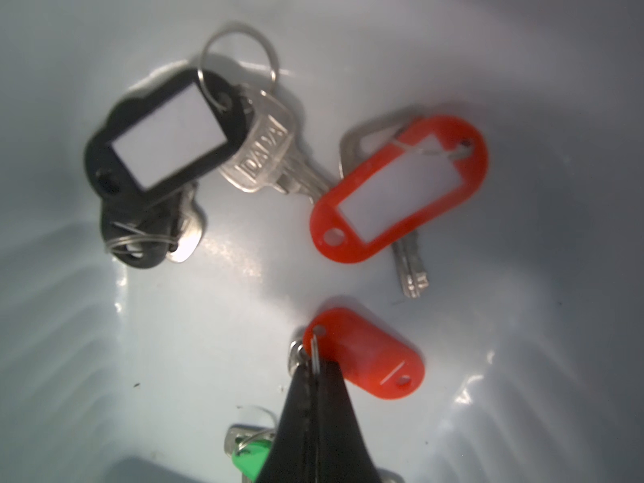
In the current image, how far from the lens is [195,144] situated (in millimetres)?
64

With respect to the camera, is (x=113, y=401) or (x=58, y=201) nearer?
(x=58, y=201)

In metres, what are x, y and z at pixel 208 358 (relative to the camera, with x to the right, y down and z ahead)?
(-0.044, 0.042, 0.103)

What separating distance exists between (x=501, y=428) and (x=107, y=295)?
0.137 m

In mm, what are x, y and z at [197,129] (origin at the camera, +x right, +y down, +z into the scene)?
(-30, -25, 63)

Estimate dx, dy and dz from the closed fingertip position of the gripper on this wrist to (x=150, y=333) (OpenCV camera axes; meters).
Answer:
(-0.059, -0.016, 0.003)

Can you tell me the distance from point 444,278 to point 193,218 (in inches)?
3.12

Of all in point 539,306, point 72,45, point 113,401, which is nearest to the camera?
point 72,45

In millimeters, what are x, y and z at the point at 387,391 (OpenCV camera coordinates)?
(22, 49, 97)

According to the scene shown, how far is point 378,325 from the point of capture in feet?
0.304

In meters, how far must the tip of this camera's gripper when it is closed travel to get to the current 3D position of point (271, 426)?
0.037

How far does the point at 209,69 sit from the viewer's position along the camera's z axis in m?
0.065

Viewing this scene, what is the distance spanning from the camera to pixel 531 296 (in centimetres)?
8.8

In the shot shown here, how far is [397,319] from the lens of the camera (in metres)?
0.092

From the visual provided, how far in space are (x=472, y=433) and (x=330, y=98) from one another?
0.113 meters

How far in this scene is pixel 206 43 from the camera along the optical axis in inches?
2.48

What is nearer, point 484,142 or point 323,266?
point 484,142

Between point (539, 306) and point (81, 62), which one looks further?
point (539, 306)

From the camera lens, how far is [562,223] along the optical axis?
79 millimetres

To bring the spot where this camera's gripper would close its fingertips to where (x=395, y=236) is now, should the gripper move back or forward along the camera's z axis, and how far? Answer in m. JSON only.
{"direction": "back", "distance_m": 0.019}

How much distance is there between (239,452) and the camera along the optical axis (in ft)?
0.389

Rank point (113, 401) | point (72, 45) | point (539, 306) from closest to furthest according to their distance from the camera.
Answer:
point (72, 45) < point (539, 306) < point (113, 401)

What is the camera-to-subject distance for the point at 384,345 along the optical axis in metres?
0.092

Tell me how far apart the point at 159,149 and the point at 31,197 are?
0.036 meters

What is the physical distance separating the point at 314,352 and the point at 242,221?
1.84 inches

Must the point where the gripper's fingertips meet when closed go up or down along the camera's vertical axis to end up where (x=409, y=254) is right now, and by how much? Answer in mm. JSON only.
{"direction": "up", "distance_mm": 45}

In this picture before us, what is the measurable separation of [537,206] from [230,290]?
0.307ft
